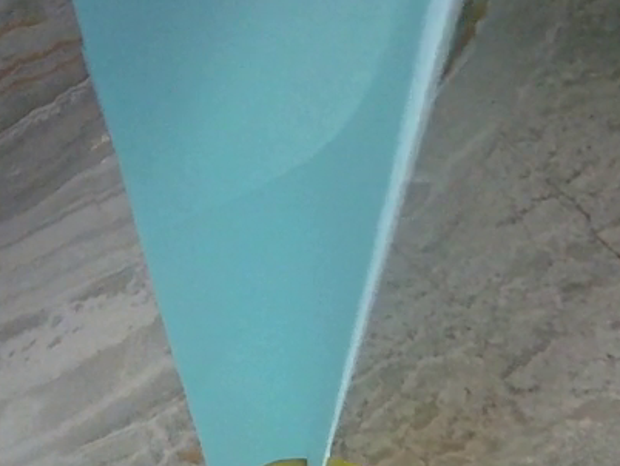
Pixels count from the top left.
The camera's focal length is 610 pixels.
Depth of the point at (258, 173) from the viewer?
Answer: 4.2in.
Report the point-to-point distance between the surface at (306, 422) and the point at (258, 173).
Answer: 1.7in.
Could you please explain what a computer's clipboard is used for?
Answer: It temporarily holds copied or cut data so that it can be pasted elsewhere.
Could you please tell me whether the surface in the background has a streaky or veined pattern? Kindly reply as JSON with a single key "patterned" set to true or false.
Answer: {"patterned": true}
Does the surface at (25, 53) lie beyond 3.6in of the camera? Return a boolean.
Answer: True
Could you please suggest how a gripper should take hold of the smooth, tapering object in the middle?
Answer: Gently, by its opposite side edges
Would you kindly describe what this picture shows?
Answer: A smooth light blue-green object with a pale right edge tapers toward the bottom of the view, in front of a grey-brown, stone-patterned surface, with bits of yellow at the bottom edge.
